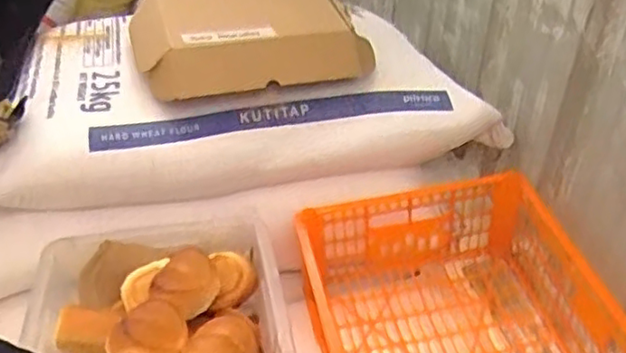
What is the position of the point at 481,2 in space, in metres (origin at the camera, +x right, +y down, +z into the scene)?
(0.259, -0.268, 0.998)

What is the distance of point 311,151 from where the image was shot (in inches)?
35.51

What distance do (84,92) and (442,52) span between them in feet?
2.074

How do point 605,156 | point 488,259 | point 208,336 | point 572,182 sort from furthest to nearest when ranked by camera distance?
point 488,259, point 572,182, point 605,156, point 208,336

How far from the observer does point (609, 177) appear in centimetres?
77.9

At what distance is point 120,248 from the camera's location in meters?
0.823

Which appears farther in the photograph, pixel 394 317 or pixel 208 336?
pixel 394 317

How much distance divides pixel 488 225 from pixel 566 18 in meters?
0.304

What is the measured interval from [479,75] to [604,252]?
1.215 feet

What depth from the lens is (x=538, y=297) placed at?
0.909m

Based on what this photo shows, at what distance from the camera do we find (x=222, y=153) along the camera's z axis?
2.884ft

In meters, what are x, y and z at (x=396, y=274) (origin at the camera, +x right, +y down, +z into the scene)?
(0.121, 0.143, 0.953)

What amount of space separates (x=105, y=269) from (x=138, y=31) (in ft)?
1.310

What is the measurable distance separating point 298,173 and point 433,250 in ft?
0.736

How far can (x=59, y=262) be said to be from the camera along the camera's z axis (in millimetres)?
840

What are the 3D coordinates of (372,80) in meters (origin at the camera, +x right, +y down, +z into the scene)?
(0.087, -0.142, 0.952)

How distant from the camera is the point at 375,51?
989 mm

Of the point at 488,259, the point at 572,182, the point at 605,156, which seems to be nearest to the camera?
the point at 605,156

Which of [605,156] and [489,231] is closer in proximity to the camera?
[605,156]

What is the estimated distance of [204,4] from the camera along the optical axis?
1.017 metres

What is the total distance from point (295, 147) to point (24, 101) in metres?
0.370

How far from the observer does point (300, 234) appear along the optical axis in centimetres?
85.9

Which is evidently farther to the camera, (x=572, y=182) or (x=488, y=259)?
(x=488, y=259)
